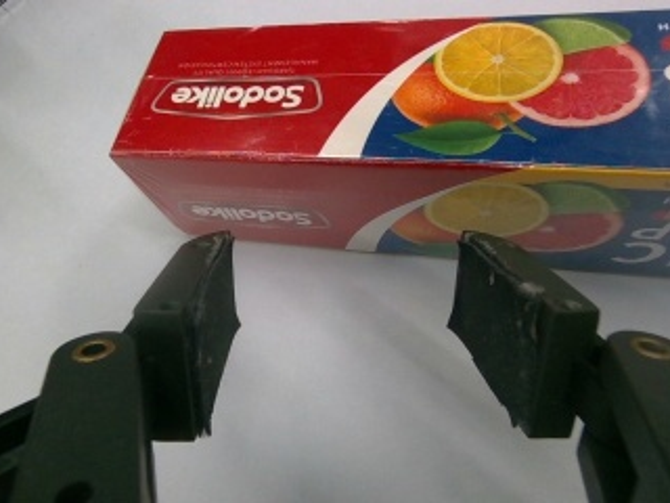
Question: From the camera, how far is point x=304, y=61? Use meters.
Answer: 0.132 meters

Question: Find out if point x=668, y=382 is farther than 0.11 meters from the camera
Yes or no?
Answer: No

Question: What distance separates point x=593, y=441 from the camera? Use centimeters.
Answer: 7.0 centimeters

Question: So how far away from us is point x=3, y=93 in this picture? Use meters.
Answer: 0.244 meters

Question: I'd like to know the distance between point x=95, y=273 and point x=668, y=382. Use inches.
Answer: 7.2 inches

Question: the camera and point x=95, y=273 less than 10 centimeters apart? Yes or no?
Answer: No

